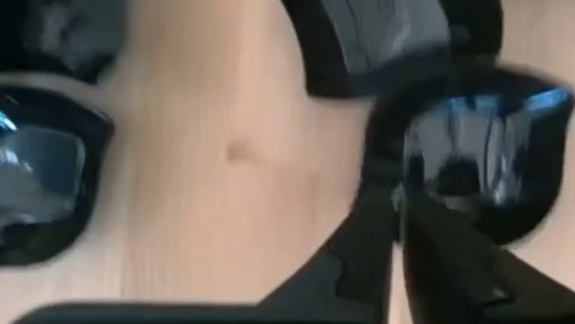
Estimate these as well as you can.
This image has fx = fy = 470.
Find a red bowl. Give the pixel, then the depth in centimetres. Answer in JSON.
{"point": null, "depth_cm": null}
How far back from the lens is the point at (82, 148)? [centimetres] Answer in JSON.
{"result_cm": 24.0}
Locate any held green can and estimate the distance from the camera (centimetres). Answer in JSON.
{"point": null, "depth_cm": null}
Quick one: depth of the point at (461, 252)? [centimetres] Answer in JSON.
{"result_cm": 7.2}
